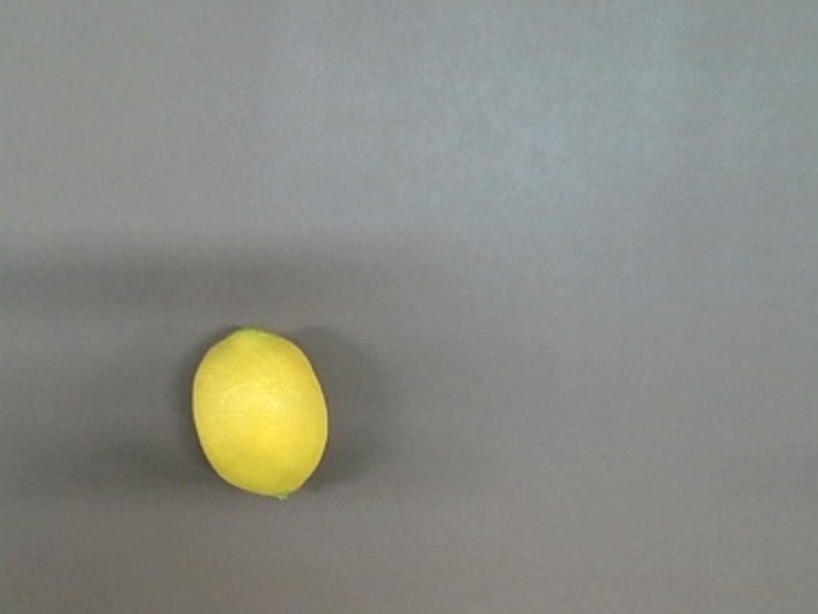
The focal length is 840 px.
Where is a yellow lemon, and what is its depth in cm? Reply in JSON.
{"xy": [257, 391], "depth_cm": 38.1}
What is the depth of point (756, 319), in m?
0.420
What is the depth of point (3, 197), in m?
0.398
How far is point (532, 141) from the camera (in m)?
0.396
